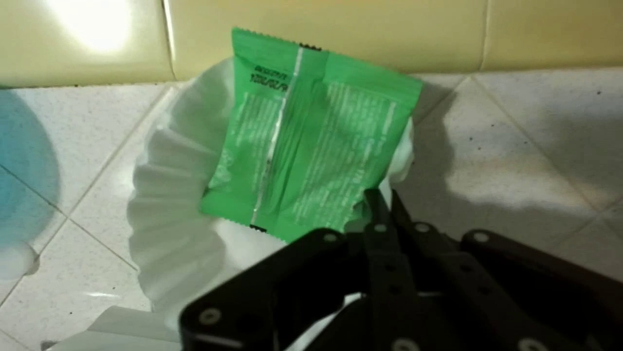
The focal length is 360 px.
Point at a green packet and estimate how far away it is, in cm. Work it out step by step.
Pixel: (321, 113)
Edge pixels: (280, 238), (328, 51)
Span in pixels = √((328 − 280)² + (238 − 51)²) = 193 px
Actual span ≈ 9.6 cm
Distance = focal length × actual span ÷ span in pixels = 360 × 9.6 ÷ 193 = 17.9 cm
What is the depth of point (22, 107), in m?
0.197
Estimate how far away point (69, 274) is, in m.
0.229
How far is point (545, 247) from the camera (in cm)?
20.4
